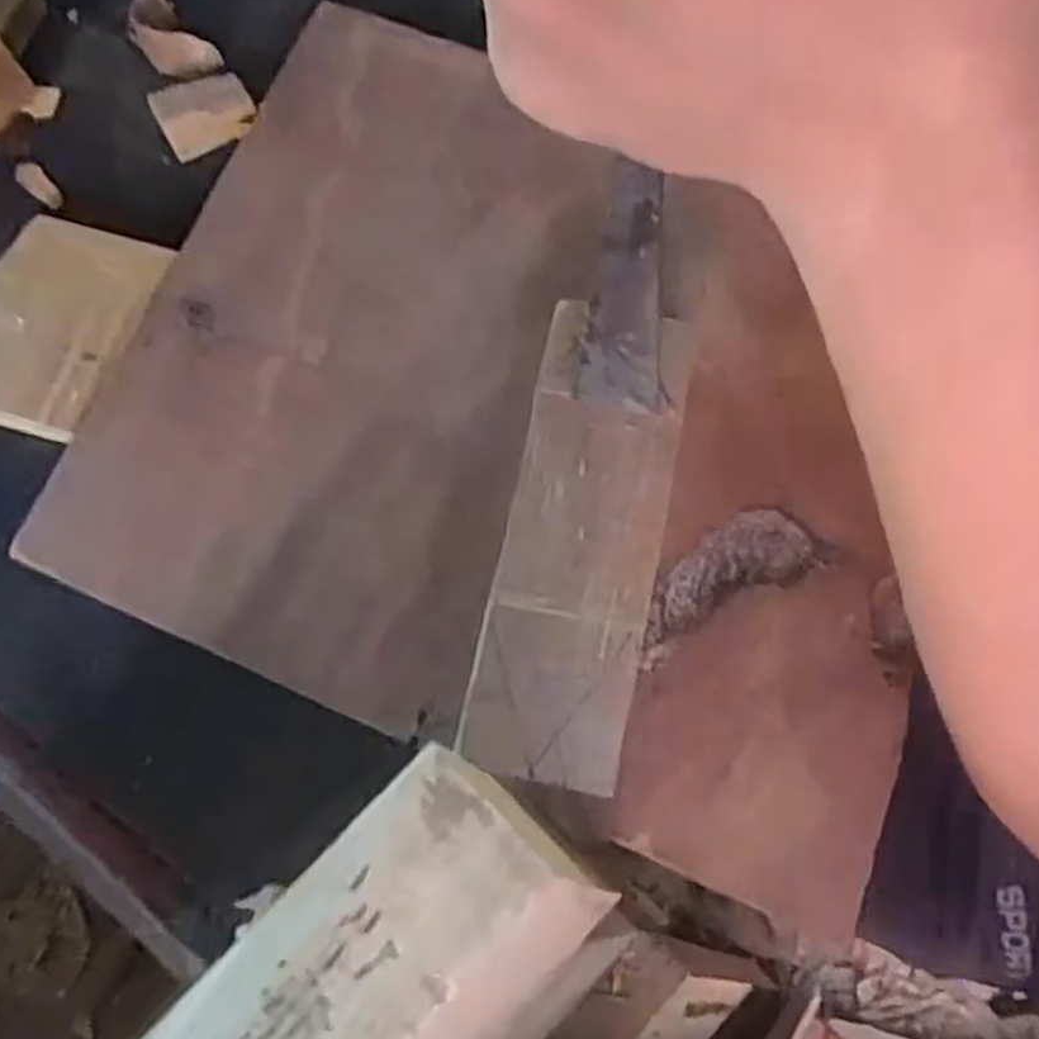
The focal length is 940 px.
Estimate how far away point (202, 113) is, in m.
0.326
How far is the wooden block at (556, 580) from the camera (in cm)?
26.1
